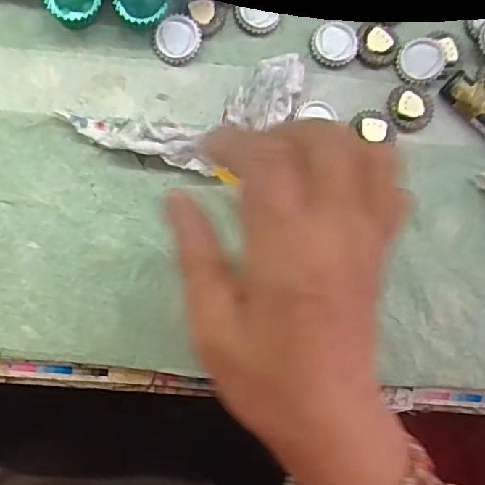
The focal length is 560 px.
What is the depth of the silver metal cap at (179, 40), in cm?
33.0
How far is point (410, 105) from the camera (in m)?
0.334
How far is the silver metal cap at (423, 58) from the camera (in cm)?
33.9
